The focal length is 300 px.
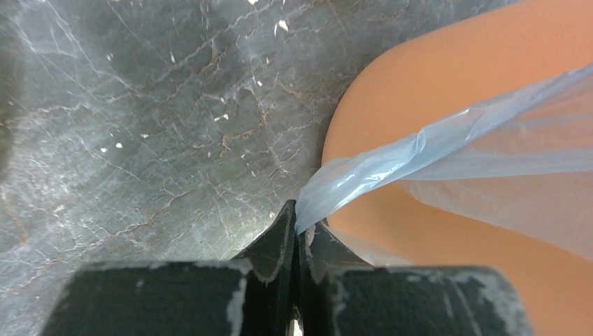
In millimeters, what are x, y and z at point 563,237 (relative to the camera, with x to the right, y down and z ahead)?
(93, 24, 106)

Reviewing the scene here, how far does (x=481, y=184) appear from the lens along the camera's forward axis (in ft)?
0.42

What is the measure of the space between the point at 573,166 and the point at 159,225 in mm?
197

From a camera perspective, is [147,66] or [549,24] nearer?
[549,24]

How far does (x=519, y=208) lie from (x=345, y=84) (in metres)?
0.15

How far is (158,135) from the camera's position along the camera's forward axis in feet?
0.55

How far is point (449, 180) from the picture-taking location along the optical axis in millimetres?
138

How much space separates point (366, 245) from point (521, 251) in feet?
0.23

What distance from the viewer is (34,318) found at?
15.1cm

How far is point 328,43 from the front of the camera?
21.9 cm

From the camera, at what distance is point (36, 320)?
151 millimetres

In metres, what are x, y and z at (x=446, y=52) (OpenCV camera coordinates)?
(0.076, -0.061, 0.157)

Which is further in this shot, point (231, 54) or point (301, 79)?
point (301, 79)

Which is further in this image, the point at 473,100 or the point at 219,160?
the point at 219,160

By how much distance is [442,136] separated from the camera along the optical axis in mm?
139

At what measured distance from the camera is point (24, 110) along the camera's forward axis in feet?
0.45

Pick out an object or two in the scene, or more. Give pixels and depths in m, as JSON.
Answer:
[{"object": "bin wall", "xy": [433, 84], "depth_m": 0.153}, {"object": "bag", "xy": [377, 168], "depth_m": 0.149}]

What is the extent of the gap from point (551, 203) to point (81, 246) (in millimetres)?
215
